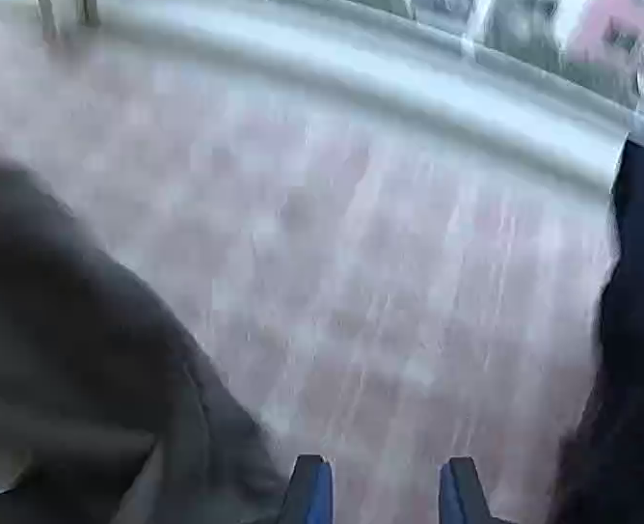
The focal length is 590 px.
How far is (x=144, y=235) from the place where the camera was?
0.872ft

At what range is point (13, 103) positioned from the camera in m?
0.314

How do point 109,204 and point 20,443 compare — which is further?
point 109,204

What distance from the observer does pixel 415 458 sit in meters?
0.216

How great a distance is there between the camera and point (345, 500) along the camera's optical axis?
20.4 cm

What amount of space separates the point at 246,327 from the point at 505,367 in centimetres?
11.1

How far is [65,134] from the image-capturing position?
0.989ft

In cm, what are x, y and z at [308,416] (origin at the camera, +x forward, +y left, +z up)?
(22.2, 0.5, -5.9)

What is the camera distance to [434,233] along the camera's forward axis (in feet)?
0.918

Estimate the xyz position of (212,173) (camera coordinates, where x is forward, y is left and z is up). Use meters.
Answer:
(0.291, 0.055, 0.045)

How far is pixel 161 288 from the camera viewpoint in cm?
25.0

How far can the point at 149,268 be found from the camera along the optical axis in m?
0.256

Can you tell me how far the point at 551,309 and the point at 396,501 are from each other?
11.8 centimetres

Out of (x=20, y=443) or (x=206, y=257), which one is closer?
(x=20, y=443)

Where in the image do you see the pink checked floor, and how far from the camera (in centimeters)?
(344, 255), 26.8 centimeters

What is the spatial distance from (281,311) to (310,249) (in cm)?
3.5

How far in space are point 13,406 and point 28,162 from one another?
0.488ft
